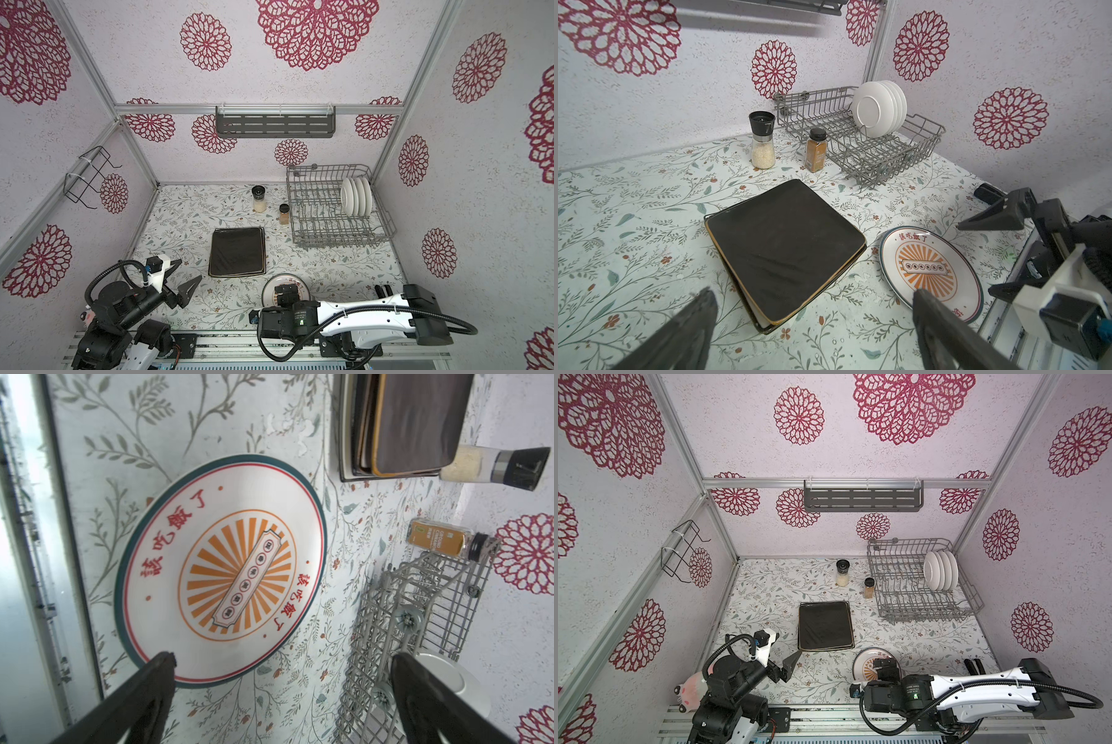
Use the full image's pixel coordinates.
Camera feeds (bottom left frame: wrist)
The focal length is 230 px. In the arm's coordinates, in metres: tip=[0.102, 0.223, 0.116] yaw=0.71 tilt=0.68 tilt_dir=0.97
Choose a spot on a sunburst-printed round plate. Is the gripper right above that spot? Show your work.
Sunburst-printed round plate: pixel (219, 571)
Spot straight below the gripper: (200, 576)
Offset right in the image ~ 0.014 m
Offset up in the image ~ 0.000 m
Image right, in the arm's axes = (cos(yaw), sin(yaw)) = (cos(0.71), sin(0.71)) = (0.758, 0.652)
Image up, in the arm's axes = (-sin(yaw), cos(yaw)) = (-0.652, 0.758)
Move = offset right * image right + offset up * image up = 0.014 * (0.758, 0.652) + 0.000 * (-0.652, 0.758) = (0.011, 0.009) m
New position = tip + move = (0.102, 0.223) + (0.011, 0.009) = (0.113, 0.232) m
Distance to move = sqrt(0.011**2 + 0.009**2) = 0.014 m
Lined up (within 0.02 m)? 0.014 < 0.02, so yes
